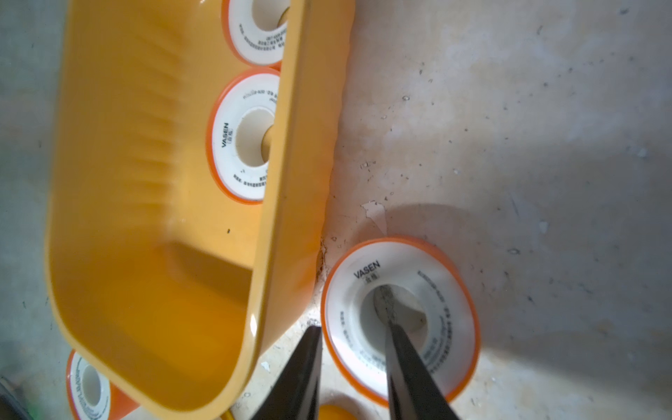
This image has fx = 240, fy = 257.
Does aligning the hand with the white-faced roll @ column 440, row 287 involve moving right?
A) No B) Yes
B)
